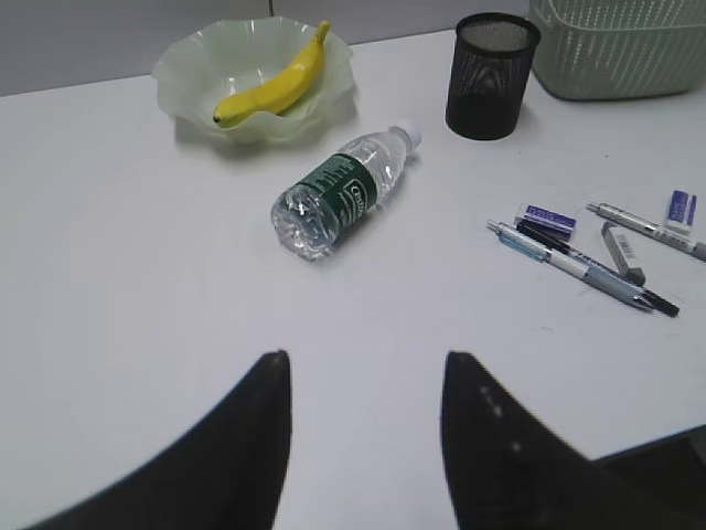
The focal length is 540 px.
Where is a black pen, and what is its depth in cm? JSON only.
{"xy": [663, 306], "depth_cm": 42.6}
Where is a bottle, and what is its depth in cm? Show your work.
Location: (356, 179)
Opposite edges: (325, 161), (370, 207)
Size in pixels = sqrt((370 - 325)^2 + (207 - 161)^2) = 64 px
Actual size ≈ 5.5 cm
Depth = focal length * actual size / size in pixels = 540 * 5.5 / 64 = 46.4 cm
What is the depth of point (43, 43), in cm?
61.2
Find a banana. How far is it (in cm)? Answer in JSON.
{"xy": [276, 94], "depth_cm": 57.4}
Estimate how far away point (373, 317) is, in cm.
42.8
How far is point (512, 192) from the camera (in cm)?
52.3
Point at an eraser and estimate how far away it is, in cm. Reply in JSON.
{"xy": [682, 204], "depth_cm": 49.1}
